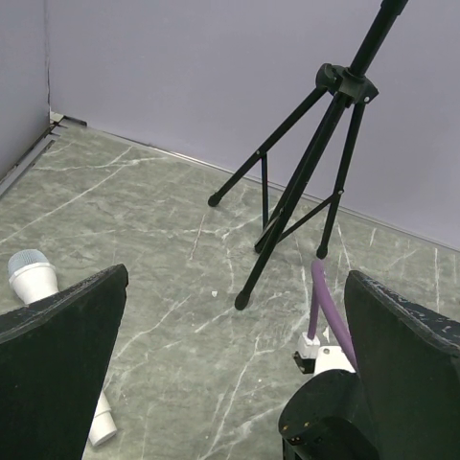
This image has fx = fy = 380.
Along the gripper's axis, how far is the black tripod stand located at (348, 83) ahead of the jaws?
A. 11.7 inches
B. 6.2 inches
A
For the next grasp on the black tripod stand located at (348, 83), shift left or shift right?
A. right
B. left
A
